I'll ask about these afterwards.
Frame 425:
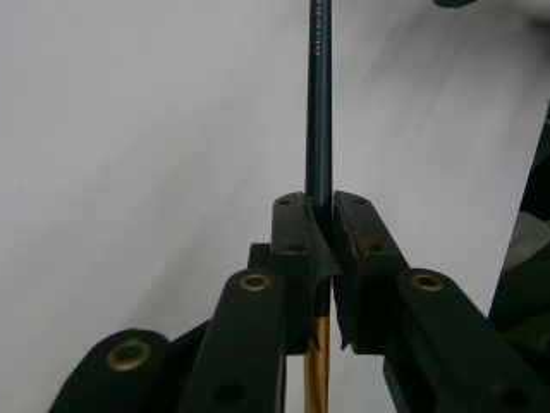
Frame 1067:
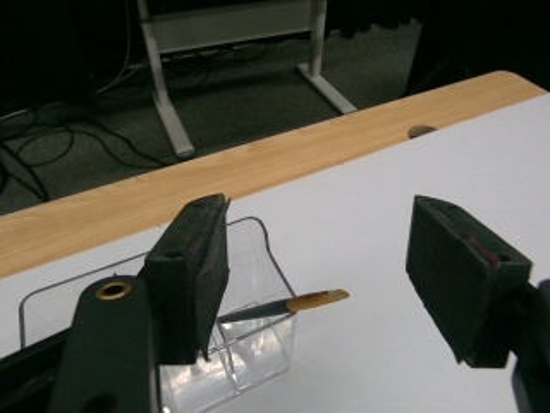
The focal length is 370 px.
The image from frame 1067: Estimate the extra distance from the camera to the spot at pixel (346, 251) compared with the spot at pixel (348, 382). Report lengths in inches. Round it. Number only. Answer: 3
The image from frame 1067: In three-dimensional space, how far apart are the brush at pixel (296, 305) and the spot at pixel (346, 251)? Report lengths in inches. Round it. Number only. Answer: 6
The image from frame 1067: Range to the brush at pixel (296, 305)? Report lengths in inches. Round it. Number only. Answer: 7
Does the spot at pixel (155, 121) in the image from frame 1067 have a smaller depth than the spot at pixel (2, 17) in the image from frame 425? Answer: No.
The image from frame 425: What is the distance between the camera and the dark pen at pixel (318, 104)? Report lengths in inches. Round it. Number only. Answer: 4
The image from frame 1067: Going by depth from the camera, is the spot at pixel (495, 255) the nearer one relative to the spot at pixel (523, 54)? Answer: Yes.
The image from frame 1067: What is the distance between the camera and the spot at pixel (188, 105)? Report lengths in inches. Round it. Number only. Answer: 67
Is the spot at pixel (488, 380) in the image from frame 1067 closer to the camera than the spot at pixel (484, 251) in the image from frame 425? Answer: No.
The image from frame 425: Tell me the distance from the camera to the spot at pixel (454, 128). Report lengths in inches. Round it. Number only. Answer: 9
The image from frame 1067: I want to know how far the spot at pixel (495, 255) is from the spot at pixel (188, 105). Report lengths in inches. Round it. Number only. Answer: 69
